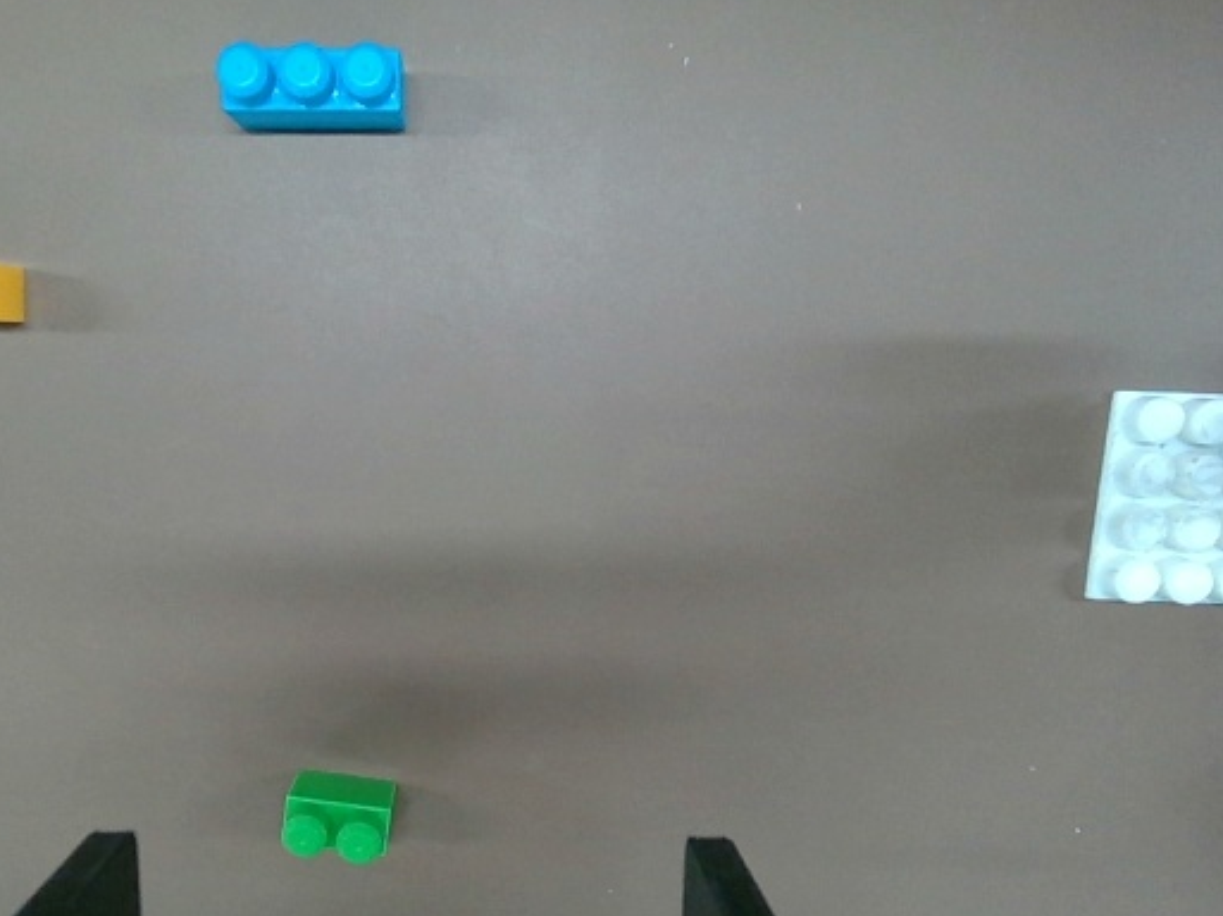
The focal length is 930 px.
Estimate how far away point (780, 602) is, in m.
0.565
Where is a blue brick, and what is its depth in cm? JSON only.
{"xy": [313, 87], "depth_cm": 46.7}
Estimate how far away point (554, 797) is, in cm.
58.5
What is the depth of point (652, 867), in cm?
59.2
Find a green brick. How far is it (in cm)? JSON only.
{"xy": [342, 817], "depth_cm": 53.8}
